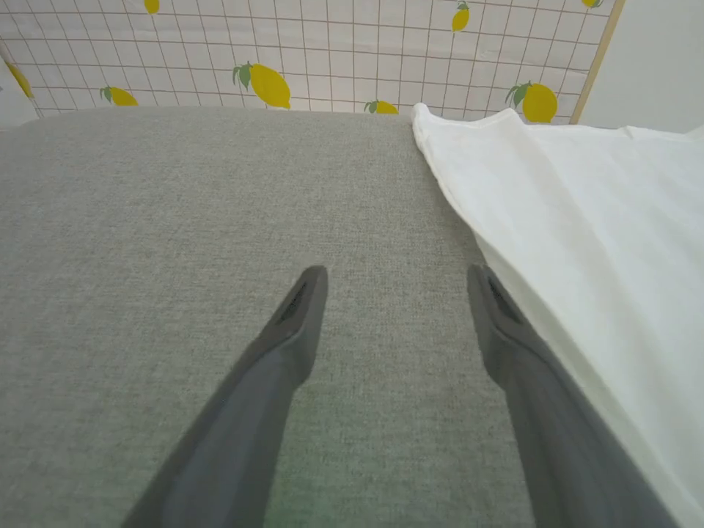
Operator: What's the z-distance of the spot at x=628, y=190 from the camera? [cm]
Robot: approximately 20.6 centimetres
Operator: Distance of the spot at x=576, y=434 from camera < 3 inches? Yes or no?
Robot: yes
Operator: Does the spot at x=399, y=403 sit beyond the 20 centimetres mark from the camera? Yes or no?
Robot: no
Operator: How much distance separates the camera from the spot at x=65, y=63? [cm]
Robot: approximately 79.0 centimetres
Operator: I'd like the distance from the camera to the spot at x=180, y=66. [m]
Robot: approximately 0.771 metres
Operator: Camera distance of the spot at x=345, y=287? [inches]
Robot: approximately 6.3 inches
